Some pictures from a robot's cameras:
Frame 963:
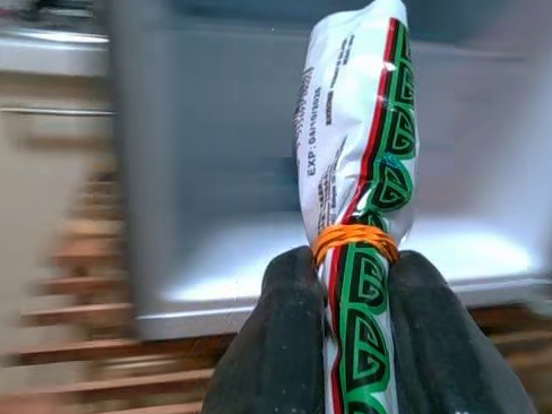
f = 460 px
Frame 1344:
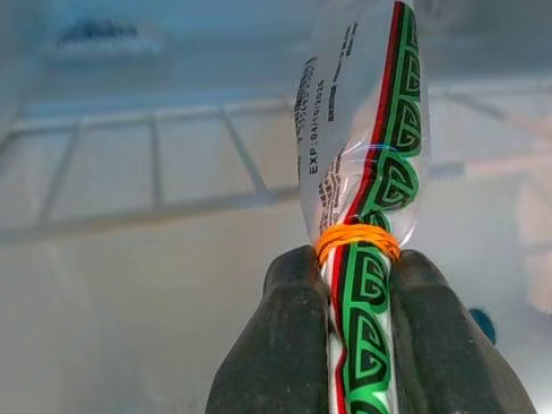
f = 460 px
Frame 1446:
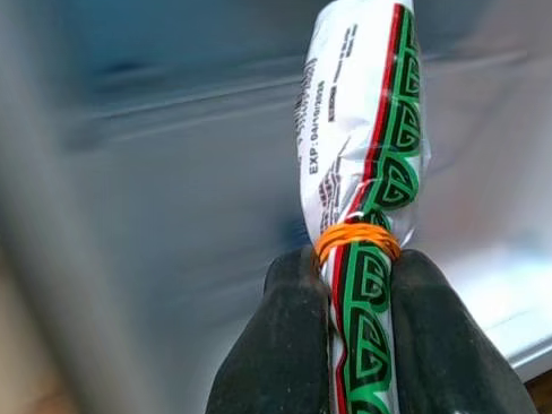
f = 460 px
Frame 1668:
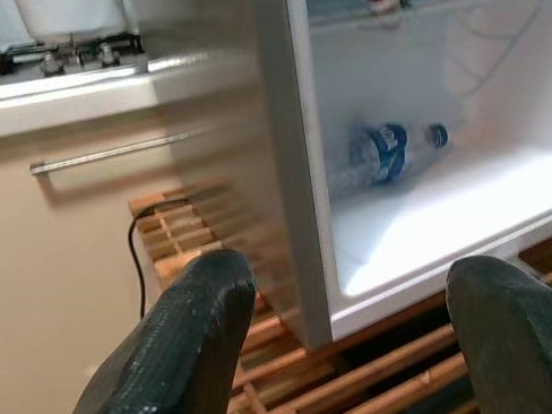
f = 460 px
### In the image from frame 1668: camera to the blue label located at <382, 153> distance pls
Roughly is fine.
0.51 meters

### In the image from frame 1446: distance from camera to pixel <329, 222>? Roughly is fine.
0.09 meters

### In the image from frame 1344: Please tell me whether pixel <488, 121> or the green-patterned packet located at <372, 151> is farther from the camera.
pixel <488, 121>

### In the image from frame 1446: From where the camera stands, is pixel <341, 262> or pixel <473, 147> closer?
pixel <341, 262>

